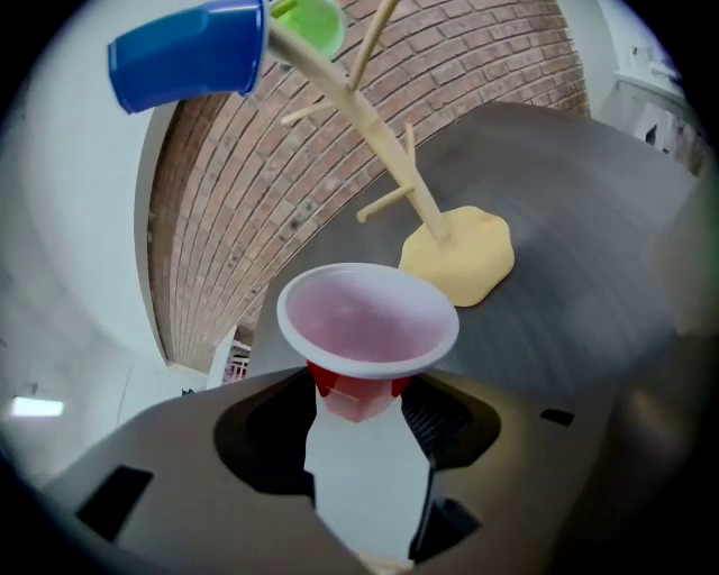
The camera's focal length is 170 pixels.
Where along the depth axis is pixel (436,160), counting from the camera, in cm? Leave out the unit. 34.2
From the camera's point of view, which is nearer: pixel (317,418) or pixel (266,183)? pixel (317,418)
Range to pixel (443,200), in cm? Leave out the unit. 27.0
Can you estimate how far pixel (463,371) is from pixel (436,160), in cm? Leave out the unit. 45.0
